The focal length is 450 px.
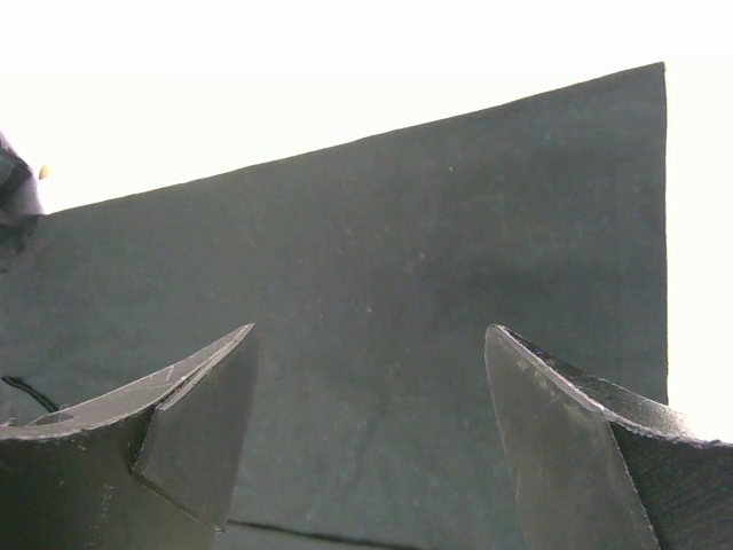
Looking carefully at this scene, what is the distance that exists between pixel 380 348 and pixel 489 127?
0.413 ft

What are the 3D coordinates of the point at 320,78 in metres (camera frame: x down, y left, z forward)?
(-0.105, 0.029, 0.232)

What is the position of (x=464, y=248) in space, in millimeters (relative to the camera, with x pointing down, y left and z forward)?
(-17, -43, 220)

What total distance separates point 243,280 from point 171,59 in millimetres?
139

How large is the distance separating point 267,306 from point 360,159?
10.6cm

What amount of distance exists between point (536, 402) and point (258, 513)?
280 millimetres

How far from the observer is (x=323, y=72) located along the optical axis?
23.0 cm

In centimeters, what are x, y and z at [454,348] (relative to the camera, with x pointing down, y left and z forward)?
(3.4, -4.0, 23.2)

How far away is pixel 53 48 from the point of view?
304 mm

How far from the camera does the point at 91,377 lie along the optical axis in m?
0.359

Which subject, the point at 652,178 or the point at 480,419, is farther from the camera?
the point at 480,419

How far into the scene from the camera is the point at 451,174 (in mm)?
215

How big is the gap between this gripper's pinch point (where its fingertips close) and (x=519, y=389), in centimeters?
5.3

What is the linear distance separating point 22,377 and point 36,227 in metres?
0.147

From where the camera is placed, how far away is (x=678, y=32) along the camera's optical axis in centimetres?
17.1

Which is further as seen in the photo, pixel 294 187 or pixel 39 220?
pixel 39 220

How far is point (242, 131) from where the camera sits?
257 millimetres

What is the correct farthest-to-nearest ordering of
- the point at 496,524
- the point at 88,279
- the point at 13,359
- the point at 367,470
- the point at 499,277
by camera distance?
the point at 13,359 → the point at 88,279 → the point at 367,470 → the point at 496,524 → the point at 499,277

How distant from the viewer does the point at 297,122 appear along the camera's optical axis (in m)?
0.242

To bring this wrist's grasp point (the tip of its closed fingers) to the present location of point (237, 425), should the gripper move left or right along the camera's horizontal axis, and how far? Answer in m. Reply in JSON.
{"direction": "left", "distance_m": 0.036}

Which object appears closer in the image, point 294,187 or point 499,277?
point 499,277

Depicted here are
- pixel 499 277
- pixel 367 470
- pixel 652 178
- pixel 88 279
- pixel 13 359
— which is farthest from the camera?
pixel 13 359

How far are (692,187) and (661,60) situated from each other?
0.051 metres

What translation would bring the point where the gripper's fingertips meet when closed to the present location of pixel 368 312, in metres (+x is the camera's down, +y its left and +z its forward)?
(-0.001, 0.003, 0.098)

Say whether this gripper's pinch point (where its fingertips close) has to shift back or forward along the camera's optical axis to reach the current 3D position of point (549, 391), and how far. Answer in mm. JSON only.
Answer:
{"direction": "back", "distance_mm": 56}

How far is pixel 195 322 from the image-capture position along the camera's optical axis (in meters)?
0.301

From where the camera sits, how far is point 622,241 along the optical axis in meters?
0.192
